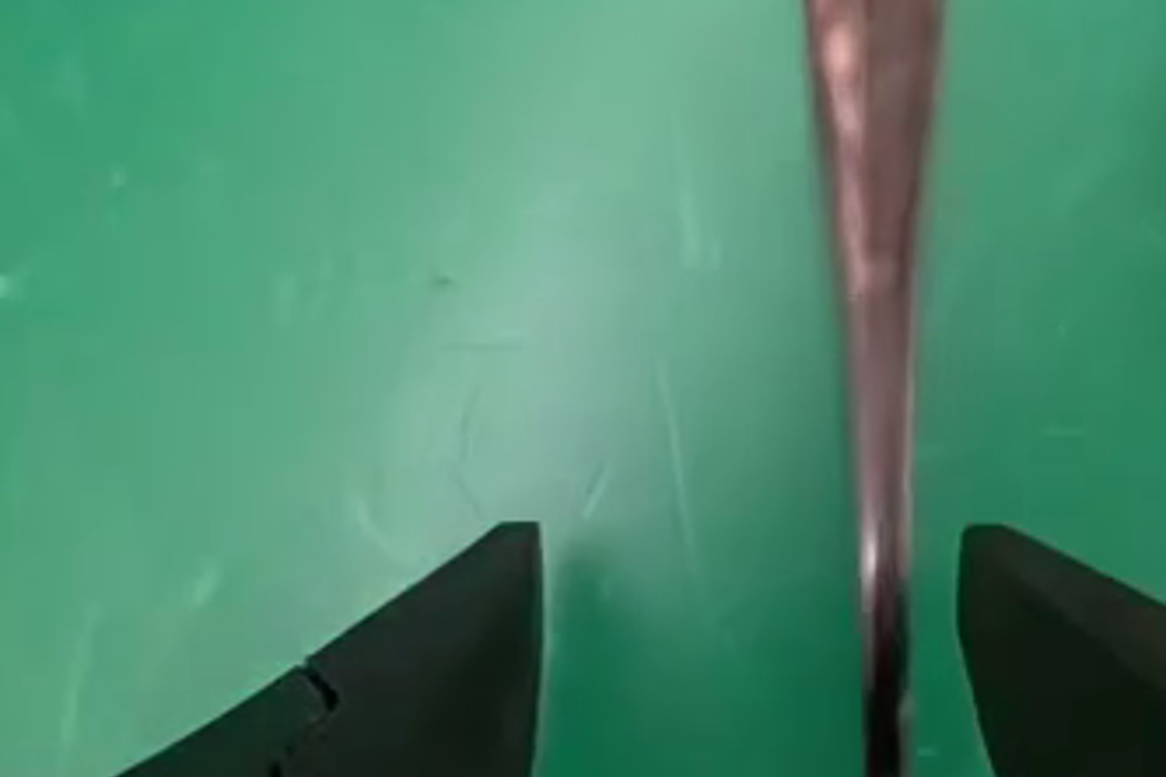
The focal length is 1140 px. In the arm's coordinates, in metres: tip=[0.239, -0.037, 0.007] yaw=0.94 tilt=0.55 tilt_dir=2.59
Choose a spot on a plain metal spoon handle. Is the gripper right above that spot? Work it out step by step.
Plain metal spoon handle: at (873, 264)
Where the gripper would land: (749, 579)
Offset right in the image ≈ 0.015 m
Offset up in the image ≈ 0.035 m
Image right, in the arm's axes = (cos(yaw), sin(yaw)) = (cos(0.94), sin(0.94)) = (0.590, 0.808)
Image up, in the arm's axes = (-sin(yaw), cos(yaw)) = (-0.808, 0.590)
Move = offset right × image right + offset up × image up = 0.015 × (0.590, 0.808) + 0.035 × (-0.808, 0.590) = (-0.019, 0.033) m
Target = tip + move = (0.239, -0.037) + (-0.019, 0.033) = (0.220, -0.004) m
Length of the move = √((-0.019)² + 0.033²) = 0.038 m
Lined up (within 0.02 m)? 0.038 ≥ 0.02, so no
